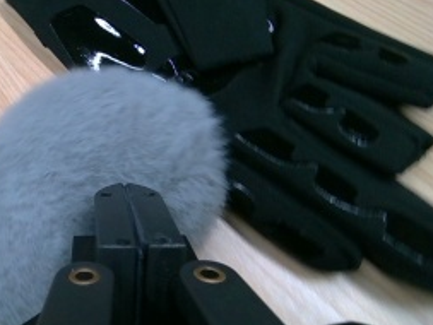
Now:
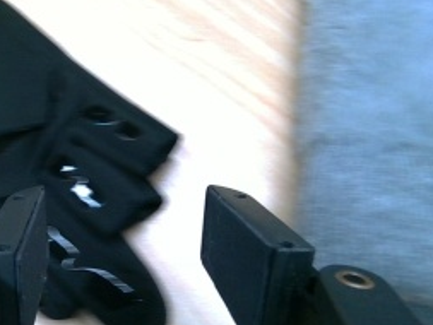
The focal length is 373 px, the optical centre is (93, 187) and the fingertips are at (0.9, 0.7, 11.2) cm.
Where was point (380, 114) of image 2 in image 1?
out of view
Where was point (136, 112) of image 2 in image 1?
[385, 39]
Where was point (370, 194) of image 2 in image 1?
out of view
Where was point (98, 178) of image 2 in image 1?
[361, 111]
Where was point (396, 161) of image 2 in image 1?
out of view
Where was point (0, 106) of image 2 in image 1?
[214, 35]
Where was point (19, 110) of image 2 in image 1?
[240, 38]
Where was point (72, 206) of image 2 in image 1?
[336, 140]
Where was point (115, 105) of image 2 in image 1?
[357, 31]
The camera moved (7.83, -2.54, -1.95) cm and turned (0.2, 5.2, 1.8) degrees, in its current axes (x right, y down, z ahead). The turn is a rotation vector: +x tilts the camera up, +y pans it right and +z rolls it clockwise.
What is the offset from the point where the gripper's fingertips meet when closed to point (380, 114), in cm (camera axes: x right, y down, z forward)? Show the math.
Match in image 1: out of view, so can't triangulate
Estimated depth ≈ 17.4 cm
Right of the camera ≈ 13.6 cm
Down from the camera ≈ -3.5 cm
From the fingertips = (right, down, depth) − fingertips = (13.6, -3.5, 17.4) − (0.9, 0.7, 11.2) = (12.7, -4.2, 6.2) cm
Between the fingers? no
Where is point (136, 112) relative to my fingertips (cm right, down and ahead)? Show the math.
Match in image 1: (385, 39)
Lens distortion: small
Corrected for the turn = (385, 39) rotated by (-0.2, -5.2, -1.8) degrees = (329, 42)
Shift in x = 329 − 136 = 193 px
Pixels from centre = 329 − 93 = 236 px
Depth = (focal length × move right − pixels from centre × move ahead) ÷ shift = (373 × 7.83 − 236 × (-1.95)) ÷ 193 = (2920.59 − (-460.2)) ÷ 193 = 3380.79 ÷ 193 = 17.5 cm
Right of the camera = (x − centre x) × depth ÷ focal length = (136 − 93) × 17.5 ÷ 373 = 2.0 cm
Down from the camera = (y − centre y) × depth ÷ focal length = (112 − 187) × 17.5 ÷ 373 = -3.5 cm
From the fingertips = (right, down, depth) − fingertips = (2.0, -3.5, 17.5) − (0.9, 0.7, 11.2) = (1.1, -4.2, 6.3) cm
Between the fingers? no
